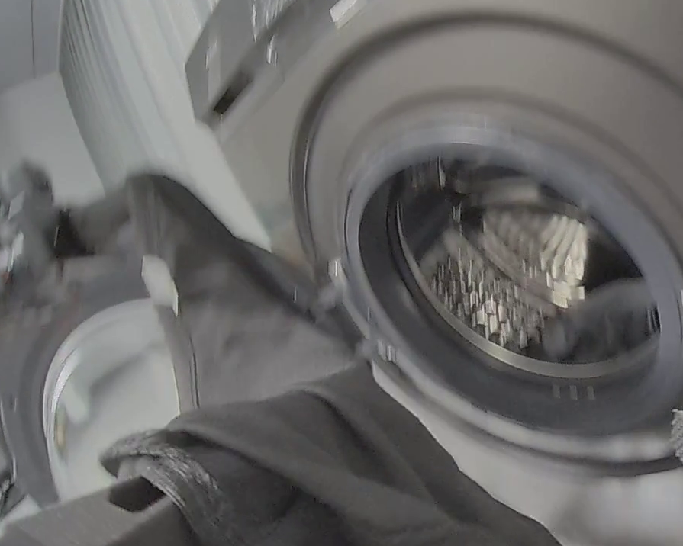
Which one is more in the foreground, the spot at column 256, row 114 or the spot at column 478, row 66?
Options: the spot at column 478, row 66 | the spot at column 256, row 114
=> the spot at column 478, row 66
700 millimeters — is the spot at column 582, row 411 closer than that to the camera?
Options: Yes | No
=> Yes
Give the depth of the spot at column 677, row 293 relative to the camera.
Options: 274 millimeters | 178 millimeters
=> 178 millimeters
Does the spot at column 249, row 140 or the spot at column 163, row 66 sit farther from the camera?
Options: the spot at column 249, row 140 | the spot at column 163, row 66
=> the spot at column 163, row 66
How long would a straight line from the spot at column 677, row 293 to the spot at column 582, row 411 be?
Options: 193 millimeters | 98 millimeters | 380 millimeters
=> 193 millimeters
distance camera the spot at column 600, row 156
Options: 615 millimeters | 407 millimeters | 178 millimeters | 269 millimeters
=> 178 millimeters
